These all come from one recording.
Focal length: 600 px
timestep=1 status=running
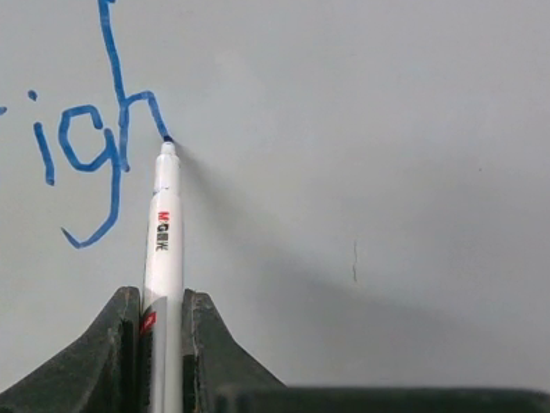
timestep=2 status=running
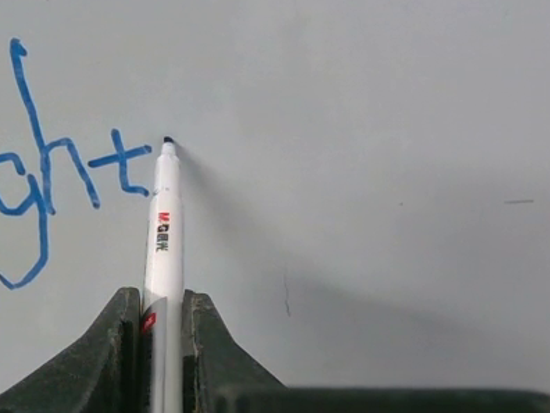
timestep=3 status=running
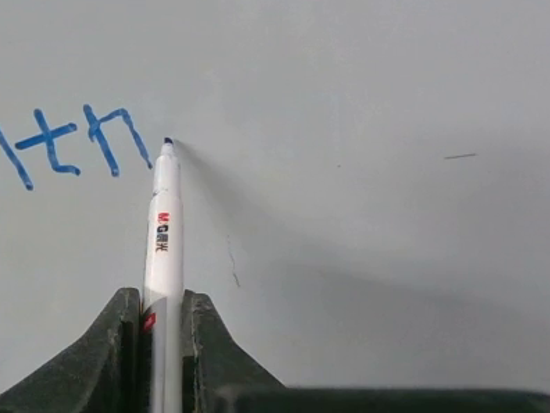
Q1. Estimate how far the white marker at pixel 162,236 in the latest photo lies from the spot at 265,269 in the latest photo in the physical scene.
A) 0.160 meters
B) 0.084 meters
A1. B)

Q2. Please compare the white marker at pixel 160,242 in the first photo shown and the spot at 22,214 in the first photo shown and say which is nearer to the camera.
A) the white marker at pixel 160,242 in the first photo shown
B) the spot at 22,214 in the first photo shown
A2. A)

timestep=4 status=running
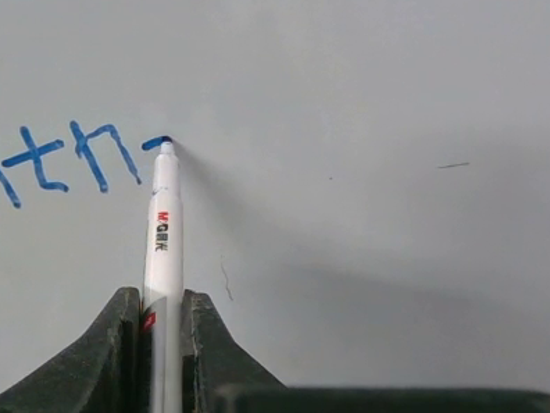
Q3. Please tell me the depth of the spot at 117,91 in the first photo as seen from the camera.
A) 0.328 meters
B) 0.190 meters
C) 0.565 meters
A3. B)

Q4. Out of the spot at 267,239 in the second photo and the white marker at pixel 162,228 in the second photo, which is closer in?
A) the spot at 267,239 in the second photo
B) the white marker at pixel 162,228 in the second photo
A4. B)

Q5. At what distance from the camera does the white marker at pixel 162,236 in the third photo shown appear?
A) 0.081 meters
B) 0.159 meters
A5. B)

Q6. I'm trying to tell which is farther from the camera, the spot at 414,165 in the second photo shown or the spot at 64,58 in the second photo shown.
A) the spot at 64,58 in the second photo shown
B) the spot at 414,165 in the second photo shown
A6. B)

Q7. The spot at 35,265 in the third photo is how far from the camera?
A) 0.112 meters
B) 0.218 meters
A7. B)

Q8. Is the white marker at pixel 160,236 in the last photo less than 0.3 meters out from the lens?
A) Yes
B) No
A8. A)

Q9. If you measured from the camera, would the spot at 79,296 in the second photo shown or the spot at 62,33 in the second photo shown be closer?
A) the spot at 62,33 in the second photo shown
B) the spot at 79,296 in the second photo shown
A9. A)

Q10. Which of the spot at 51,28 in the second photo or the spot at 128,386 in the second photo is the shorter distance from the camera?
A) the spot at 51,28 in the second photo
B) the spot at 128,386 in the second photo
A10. B)

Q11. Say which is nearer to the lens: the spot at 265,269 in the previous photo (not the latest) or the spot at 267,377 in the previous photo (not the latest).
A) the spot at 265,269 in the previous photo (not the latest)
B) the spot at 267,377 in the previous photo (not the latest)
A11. B)

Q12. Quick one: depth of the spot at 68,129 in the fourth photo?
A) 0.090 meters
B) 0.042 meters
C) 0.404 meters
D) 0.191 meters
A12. D)

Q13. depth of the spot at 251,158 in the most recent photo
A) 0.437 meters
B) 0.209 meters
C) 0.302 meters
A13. B)

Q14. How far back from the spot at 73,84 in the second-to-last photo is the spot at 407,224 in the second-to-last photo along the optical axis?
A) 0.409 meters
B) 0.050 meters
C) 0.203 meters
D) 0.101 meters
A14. B)

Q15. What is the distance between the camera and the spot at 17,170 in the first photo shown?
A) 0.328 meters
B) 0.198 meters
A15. B)

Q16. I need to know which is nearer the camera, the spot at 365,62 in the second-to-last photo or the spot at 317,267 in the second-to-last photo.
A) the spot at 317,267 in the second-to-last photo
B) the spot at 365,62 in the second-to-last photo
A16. B)

